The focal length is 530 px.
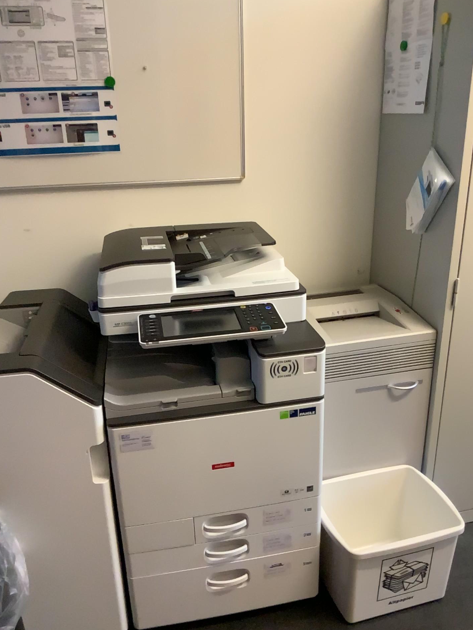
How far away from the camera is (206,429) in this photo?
1.40 m

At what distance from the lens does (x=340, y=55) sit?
1.81m

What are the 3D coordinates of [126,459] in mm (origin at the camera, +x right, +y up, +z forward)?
(-289, -377, 1391)

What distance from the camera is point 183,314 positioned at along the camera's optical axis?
4.71 feet

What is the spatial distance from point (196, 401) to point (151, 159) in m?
0.86

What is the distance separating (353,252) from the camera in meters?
2.08

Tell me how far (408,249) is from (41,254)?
127 cm

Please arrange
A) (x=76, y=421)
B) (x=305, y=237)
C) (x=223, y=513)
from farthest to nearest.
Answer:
(x=305, y=237) → (x=223, y=513) → (x=76, y=421)

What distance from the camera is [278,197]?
194cm

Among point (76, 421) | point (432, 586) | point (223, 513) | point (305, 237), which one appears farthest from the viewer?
point (305, 237)

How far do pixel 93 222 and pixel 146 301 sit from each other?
55 cm

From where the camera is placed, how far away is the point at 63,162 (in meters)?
1.72

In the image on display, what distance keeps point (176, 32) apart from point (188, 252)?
0.72 metres

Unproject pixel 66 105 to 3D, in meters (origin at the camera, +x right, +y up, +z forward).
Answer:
(-0.53, 0.66, 1.65)

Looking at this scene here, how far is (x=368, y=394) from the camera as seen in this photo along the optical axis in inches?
68.7

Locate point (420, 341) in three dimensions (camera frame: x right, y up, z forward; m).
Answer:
(0.60, -0.09, 1.72)

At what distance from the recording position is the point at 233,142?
5.99 ft

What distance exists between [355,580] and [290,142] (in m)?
1.45

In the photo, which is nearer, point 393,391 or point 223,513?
point 223,513

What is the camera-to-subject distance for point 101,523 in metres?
1.45

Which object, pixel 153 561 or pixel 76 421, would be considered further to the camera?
pixel 153 561

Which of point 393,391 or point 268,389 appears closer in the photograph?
point 268,389

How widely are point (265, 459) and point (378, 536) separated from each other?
0.72 m
